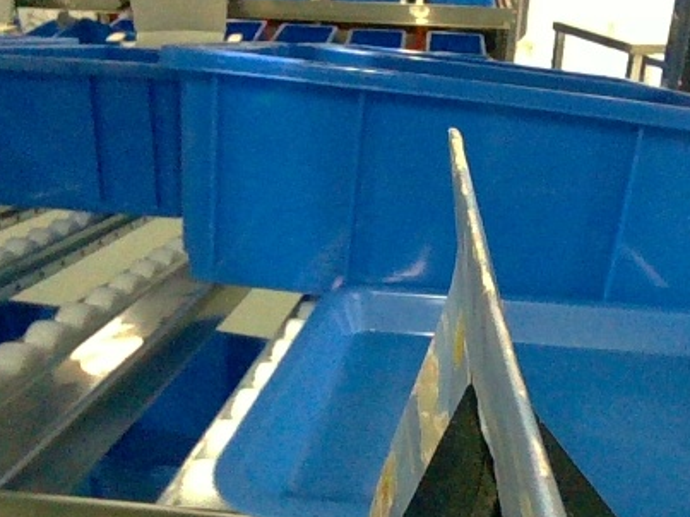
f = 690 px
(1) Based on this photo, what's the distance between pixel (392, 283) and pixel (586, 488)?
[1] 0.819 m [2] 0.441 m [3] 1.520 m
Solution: [2]
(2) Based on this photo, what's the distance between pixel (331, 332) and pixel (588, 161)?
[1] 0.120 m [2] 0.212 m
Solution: [2]
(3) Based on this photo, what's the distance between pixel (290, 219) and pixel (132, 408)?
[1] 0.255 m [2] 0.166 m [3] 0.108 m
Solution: [2]
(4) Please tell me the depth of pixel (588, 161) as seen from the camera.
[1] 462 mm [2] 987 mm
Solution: [1]
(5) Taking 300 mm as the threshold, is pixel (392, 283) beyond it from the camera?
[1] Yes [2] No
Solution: [1]
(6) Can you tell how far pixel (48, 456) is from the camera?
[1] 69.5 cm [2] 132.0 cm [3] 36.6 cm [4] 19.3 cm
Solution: [3]
